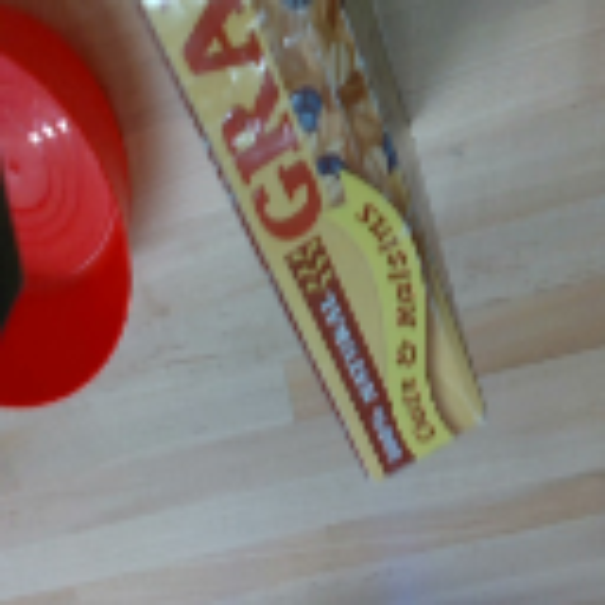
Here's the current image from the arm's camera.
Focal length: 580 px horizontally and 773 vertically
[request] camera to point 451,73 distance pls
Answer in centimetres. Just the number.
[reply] 24.8
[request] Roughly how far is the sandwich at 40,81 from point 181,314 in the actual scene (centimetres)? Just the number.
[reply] Sandwich not visible
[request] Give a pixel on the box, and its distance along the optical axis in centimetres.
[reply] 342,215, 12.9 centimeters
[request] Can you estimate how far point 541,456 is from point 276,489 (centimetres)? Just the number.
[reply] 16.1
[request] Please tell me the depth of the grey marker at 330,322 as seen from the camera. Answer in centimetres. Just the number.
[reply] Not in frame
